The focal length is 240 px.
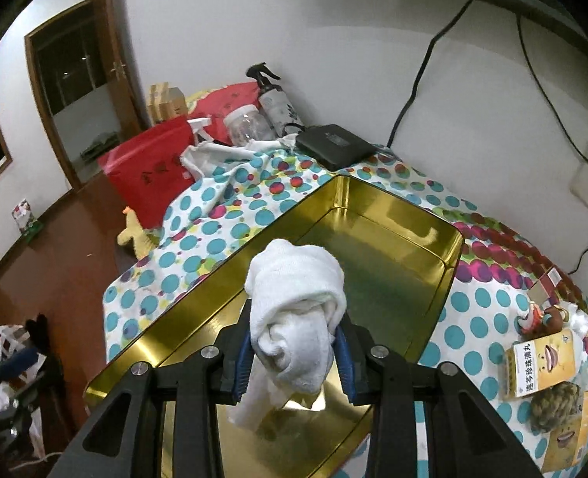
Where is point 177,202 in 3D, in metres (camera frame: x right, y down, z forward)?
(-0.185, -0.060, 0.346)

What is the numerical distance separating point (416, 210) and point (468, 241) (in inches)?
4.33

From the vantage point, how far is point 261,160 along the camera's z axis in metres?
0.38

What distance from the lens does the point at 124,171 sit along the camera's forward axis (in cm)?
30.4

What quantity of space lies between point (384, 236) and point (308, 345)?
8.05 inches

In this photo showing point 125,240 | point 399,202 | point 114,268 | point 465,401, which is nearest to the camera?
point 465,401

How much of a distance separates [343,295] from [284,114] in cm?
43.2

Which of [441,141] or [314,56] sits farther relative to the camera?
[314,56]

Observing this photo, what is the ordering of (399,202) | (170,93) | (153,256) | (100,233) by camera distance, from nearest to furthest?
(399,202)
(153,256)
(170,93)
(100,233)

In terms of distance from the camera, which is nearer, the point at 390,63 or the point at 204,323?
the point at 204,323

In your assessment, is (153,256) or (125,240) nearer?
(153,256)

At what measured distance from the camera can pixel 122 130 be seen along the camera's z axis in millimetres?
1788

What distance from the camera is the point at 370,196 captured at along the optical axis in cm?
25.3

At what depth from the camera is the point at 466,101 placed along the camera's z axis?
22.7 centimetres

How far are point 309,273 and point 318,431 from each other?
0.13m

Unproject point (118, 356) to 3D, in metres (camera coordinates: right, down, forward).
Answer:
(-0.132, 0.086, 0.127)

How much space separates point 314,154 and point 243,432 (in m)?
0.38

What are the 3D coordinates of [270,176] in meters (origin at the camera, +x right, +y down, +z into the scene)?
(-0.037, -0.097, 0.364)

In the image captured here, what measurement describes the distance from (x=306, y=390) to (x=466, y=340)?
7.12 inches

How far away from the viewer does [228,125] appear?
1.318 feet

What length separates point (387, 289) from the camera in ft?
0.70

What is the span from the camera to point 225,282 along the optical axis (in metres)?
0.19

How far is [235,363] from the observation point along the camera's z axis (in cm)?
7.1
